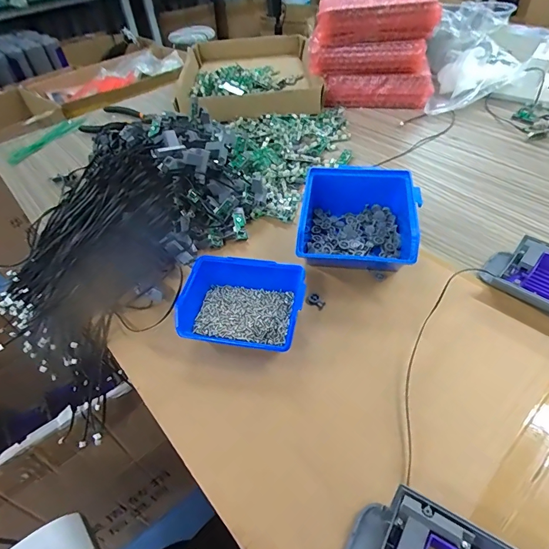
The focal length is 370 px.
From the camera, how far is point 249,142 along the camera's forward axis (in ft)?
1.95

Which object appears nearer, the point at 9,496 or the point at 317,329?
the point at 317,329

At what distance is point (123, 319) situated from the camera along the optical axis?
0.37m

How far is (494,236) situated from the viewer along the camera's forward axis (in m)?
0.44

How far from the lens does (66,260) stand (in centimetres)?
43.1

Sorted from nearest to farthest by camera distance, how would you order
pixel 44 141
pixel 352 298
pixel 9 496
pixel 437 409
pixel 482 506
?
pixel 482 506
pixel 437 409
pixel 352 298
pixel 9 496
pixel 44 141

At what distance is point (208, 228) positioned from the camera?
1.493ft

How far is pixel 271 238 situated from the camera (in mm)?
455

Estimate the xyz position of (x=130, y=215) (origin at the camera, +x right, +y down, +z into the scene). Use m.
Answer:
(-0.168, -0.069, 0.430)

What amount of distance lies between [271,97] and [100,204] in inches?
15.44

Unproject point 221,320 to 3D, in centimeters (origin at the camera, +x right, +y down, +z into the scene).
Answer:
(-5.0, 4.4, 35.3)

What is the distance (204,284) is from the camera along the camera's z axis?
1.221ft

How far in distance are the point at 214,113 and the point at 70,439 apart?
1.944 ft

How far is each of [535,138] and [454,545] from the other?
616 millimetres

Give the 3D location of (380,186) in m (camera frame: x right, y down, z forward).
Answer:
(0.124, -0.103, 0.435)

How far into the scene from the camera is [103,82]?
1.65 meters

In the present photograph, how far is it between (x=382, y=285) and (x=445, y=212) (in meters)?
0.17

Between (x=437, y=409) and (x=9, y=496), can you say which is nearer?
(x=437, y=409)

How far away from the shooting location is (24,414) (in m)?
0.84

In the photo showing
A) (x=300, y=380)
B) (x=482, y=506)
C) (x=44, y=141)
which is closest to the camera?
(x=482, y=506)

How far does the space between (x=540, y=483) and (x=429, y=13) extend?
67.7 centimetres

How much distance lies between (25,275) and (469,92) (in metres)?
0.77

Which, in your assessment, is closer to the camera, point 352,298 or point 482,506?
point 482,506
